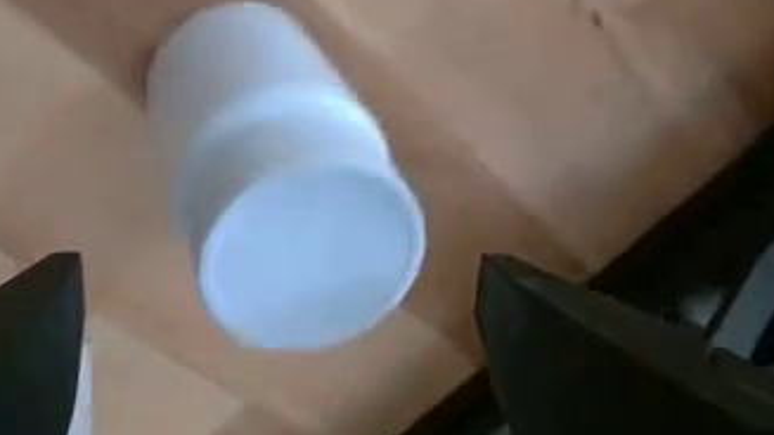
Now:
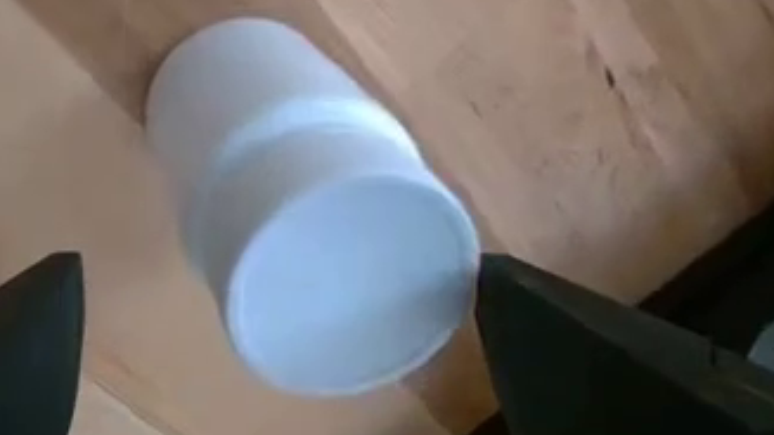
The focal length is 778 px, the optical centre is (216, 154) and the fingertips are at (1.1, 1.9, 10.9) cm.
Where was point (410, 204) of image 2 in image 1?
[365, 188]
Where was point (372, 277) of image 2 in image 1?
[335, 251]
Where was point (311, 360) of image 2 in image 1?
[285, 322]
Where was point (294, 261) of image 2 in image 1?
[254, 236]
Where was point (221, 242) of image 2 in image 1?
[194, 226]
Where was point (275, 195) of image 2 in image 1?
[238, 184]
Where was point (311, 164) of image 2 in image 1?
[273, 154]
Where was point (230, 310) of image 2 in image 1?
[204, 287]
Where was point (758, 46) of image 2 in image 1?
out of view
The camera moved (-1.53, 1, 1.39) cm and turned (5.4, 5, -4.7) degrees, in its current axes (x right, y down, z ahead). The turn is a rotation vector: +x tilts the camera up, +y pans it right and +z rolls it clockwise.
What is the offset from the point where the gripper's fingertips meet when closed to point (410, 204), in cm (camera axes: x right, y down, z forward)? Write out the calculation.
Same point in image 1: (365, 188)
Lens distortion: small
Corrected for the turn = (365, 188) rotated by (-5.4, -5, 4.7) degrees = (290, 270)
Shift in x = 290 − 410 = -120 px
Pixels from centre = 290 − 216 = 74 px
Depth = (focal length × move right − pixels from centre × move ahead) ÷ shift = (778 × (-1.53) − 74 × 1.39) ÷ (-120) = (-1190.34 − 102.86) ÷ (-120) = -1293.2 ÷ (-120) = 10.8 cm
Right of the camera = (x − centre x) × depth ÷ focal length = (410 − 216) × 10.8 ÷ 778 = 2.7 cm
Down from the camera = (y − centre y) × depth ÷ focal length = (204 − 154) × 10.8 ÷ 778 = 0.7 cm
Offset = (right, down, depth) − fingertips = (2.7, 0.7, 10.8) − (1.1, 1.9, 10.9) = (1.6, -1.2, -0.1) cm
Between the fingers? maybe
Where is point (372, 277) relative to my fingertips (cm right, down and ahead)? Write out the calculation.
Same point in image 1: (335, 251)
Lens distortion: small
Corrected for the turn = (335, 251) rotated by (-5.4, -5, 4.7) degrees = (256, 332)
Shift in x = 256 − 372 = -116 px
Pixels from centre = 256 − 216 = 40 px
Depth = (focal length × move right − pixels from centre × move ahead) ÷ shift = (778 × (-1.53) − 40 × 1.39) ÷ (-116) = (-1190.34 − 55.6) ÷ (-116) = -1245.94 ÷ (-116) = 10.7 cm
Right of the camera = (x − centre x) × depth ÷ focal length = (372 − 216) × 10.7 ÷ 778 = 2.1 cm
Down from the camera = (y − centre y) × depth ÷ focal length = (277 − 154) × 10.7 ÷ 778 = 1.7 cm
Offset = (right, down, depth) − fingertips = (2.1, 1.7, 10.7) − (1.1, 1.9, 10.9) = (1.0, -0.2, -0.2) cm
Between the fingers? yes
